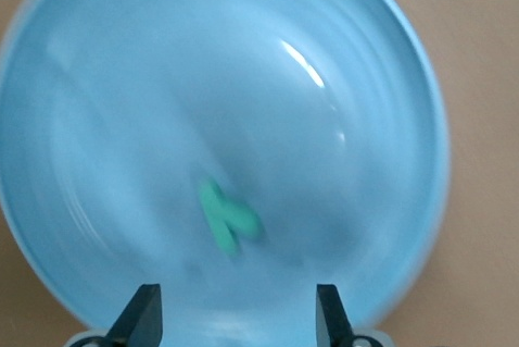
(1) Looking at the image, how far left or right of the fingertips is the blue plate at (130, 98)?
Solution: Left by 2.0 inches.
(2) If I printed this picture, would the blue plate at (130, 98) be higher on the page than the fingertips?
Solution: Yes.
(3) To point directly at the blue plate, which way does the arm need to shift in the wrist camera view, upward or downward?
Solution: Up.
